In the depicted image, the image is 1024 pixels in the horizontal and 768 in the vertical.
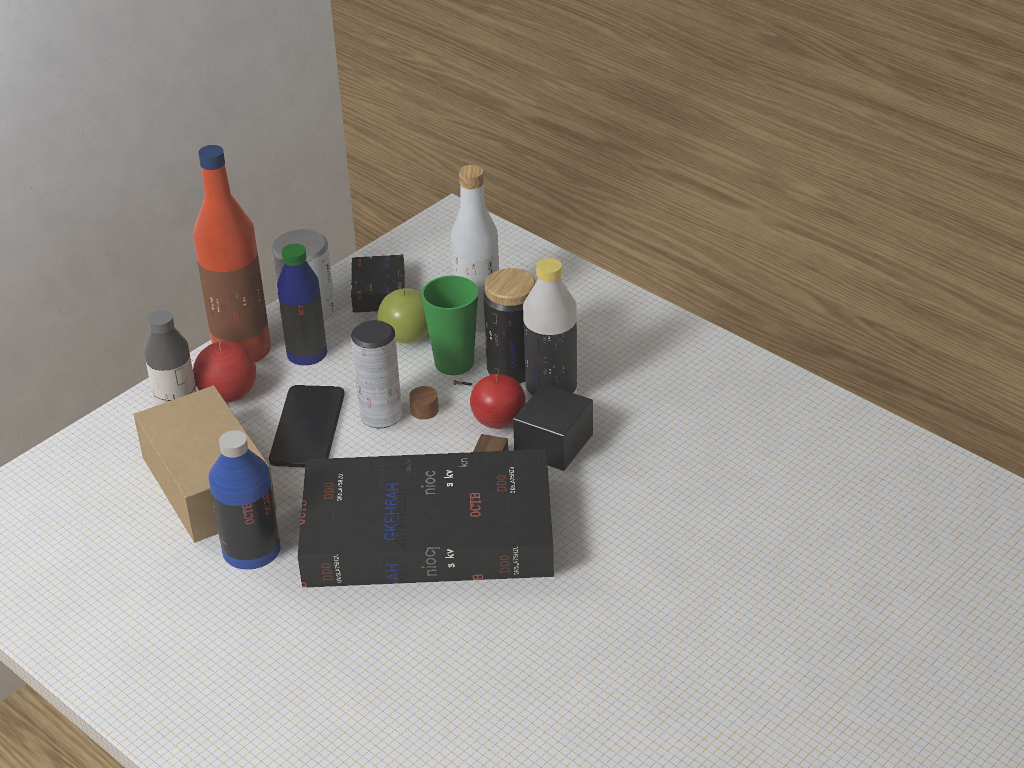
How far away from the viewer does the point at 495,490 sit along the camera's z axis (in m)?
2.044

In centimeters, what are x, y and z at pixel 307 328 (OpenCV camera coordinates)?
(-26.0, -7.1, 227.5)

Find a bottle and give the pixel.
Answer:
(167,359)

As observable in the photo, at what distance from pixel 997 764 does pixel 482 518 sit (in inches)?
23.95

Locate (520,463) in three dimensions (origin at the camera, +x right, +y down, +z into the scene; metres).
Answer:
(0.010, 0.092, 2.079)

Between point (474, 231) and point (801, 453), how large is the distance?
49.4cm

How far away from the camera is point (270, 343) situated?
2.340 m

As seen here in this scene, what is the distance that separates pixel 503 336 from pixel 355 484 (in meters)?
0.289

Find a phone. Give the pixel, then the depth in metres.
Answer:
(306, 425), 2.207 metres

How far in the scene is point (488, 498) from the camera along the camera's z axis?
203.4cm

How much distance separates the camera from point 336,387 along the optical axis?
7.421 ft

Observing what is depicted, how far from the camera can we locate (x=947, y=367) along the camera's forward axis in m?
3.263

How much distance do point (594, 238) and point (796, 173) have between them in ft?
1.597

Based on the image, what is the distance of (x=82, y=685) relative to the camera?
1.902 m

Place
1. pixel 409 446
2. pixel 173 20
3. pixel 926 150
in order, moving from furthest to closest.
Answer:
1. pixel 926 150
2. pixel 173 20
3. pixel 409 446

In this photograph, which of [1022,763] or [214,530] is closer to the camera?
[1022,763]

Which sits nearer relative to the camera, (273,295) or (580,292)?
(580,292)

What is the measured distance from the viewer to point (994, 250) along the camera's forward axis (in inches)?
139.35

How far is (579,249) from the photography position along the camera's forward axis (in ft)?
11.759
